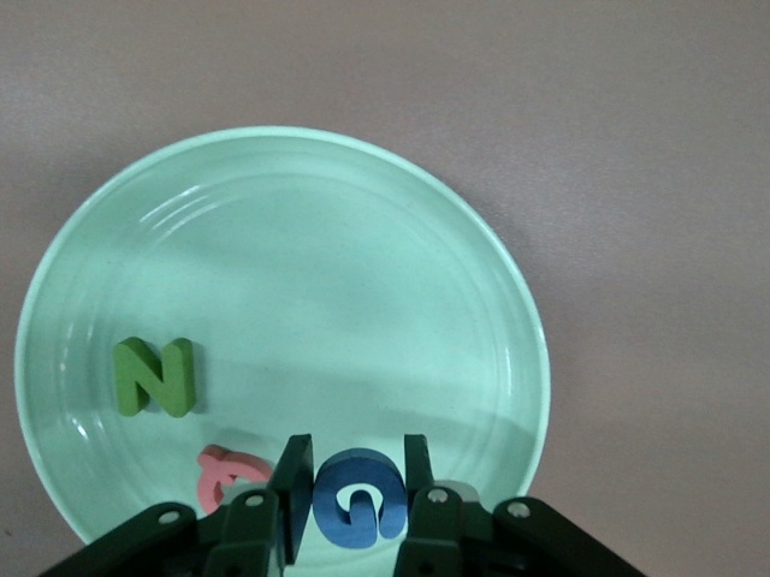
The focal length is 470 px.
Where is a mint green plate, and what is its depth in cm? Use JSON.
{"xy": [356, 313], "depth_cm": 18.8}
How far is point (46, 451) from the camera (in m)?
0.178
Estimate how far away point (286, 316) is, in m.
0.189
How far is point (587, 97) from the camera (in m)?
0.177
